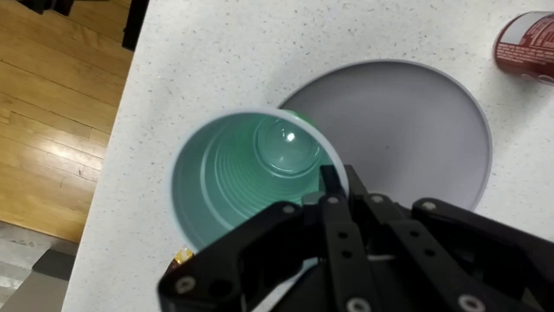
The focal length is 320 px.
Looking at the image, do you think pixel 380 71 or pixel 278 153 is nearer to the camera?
pixel 278 153

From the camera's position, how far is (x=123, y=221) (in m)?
0.368

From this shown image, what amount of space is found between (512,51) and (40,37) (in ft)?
4.330

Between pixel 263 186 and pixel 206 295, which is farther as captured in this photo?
pixel 263 186

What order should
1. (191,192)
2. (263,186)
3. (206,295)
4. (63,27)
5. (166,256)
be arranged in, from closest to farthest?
(206,295) → (191,192) → (263,186) → (166,256) → (63,27)

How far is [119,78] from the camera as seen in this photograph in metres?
1.138

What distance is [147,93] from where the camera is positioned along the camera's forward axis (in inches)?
12.06

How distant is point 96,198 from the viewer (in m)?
0.353

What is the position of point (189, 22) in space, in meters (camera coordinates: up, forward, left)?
(0.116, 0.281, 0.081)

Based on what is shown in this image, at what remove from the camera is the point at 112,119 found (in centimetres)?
120.4

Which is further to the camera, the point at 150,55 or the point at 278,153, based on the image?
the point at 150,55

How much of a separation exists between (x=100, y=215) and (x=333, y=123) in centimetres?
28.2

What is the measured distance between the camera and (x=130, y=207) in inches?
14.18

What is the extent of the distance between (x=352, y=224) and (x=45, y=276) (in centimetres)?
167.6

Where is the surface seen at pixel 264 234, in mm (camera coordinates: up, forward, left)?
(-27, 104, 5)

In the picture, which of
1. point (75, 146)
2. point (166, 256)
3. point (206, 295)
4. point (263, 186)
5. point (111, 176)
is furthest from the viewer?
point (75, 146)

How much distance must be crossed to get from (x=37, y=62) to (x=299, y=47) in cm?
119.9

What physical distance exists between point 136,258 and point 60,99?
104.5 centimetres

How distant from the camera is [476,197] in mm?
358

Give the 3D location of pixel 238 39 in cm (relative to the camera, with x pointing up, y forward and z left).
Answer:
(10.3, 28.9, 3.8)

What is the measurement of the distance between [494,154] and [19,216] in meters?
1.718

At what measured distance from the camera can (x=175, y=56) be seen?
0.293m

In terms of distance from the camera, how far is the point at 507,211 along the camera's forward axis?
38.8cm
